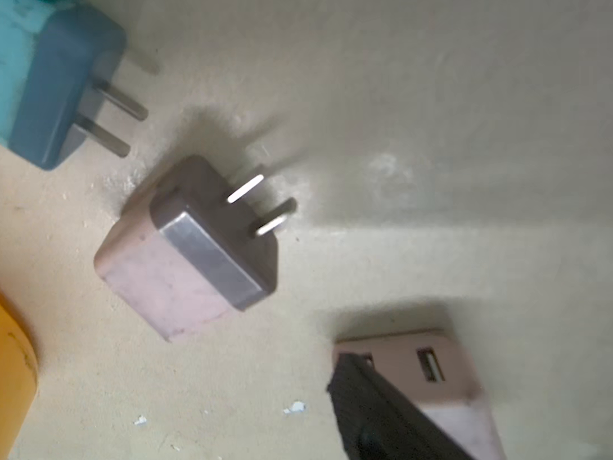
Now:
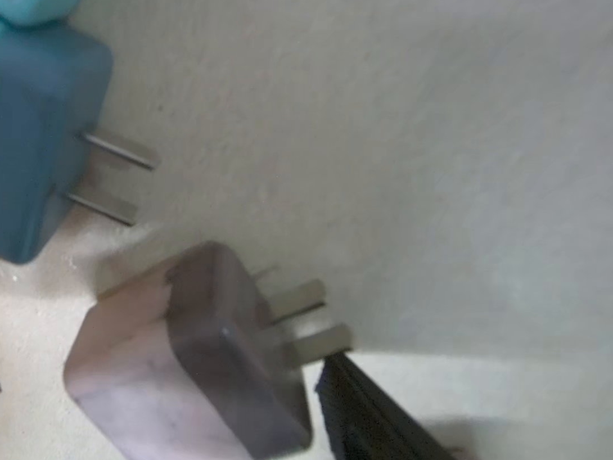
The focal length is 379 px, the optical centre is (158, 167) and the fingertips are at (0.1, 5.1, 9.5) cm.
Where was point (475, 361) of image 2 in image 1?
[437, 245]
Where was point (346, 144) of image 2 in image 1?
[298, 63]
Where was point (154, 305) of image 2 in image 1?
[147, 201]
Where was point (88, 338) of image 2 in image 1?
[111, 235]
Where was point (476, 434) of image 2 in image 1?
[450, 314]
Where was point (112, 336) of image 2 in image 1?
[122, 228]
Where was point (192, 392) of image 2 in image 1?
[176, 257]
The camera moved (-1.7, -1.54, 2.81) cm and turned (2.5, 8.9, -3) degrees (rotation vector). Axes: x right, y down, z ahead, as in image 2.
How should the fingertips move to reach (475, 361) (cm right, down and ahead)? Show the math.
In image 1: (437, 245)
Lens distortion: small
With the camera's turn undone = (437, 245) rotated by (-2.5, -8.9, 3) degrees = (353, 266)
Disparity in x = 353 − 475 = -122 px
Pixels from centre = 353 − 158 = 195 px
Depth = (focal length × move right − pixels from centre × move ahead) ÷ disparity = (379 × (-1.7) − 195 × 2.81) ÷ (-122) = (-644.3 − 547.95) ÷ (-122) = -1192.25 ÷ (-122) = 9.8 cm
Right of the camera ≈ 8.2 cm
Down from the camera ≈ 4.7 cm
From the fingertips = (right, down, depth) − fingertips = (8.2, 4.7, 9.8) − (0.1, 5.1, 9.5) = (8.1, -0.4, 0.3) cm
Would the fingertips close on that exact spot? no
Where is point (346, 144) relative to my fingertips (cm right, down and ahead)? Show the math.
In image 1: (298, 63)
Lens distortion: small
With the camera's turn undone = (298, 63) rotated by (-2.5, -8.9, 3) degrees = (238, 90)
Disparity in x = 238 − 346 = -108 px
Pixels from centre = 238 − 158 = 80 px
Depth = (focal length × move right − pixels from centre × move ahead) ÷ disparity = (379 × (-1.7) − 80 × 2.81) ÷ (-108) = (-644.3 − 224.8) ÷ (-108) = -869.1 ÷ (-108) = 8.0 cm
Right of the camera = (x − centre x) × depth ÷ focal length = (346 − 158) × 8.0 ÷ 379 = 4.0 cm
Down from the camera = (y − centre y) × depth ÷ focal length = (144 − 167) × 8.0 ÷ 379 = -0.5 cm
From the fingertips = (right, down, depth) − fingertips = (4.0, -0.5, 8.0) − (0.1, 5.1, 9.5) = (3.9, -5.6, -1.5) cm
Would the fingertips close on that exact spot? no
